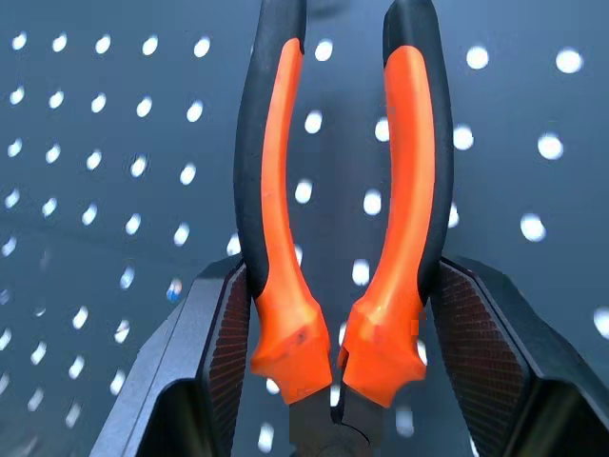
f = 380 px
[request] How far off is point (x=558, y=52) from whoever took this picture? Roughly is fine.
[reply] 12 cm.
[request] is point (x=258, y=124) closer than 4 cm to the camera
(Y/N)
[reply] N.
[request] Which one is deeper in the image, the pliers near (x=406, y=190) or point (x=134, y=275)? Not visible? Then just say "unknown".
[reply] Point (x=134, y=275).
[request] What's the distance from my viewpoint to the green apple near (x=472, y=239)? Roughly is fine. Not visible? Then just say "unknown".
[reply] unknown
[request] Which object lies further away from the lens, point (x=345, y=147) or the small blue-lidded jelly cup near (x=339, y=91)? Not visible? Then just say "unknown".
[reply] unknown
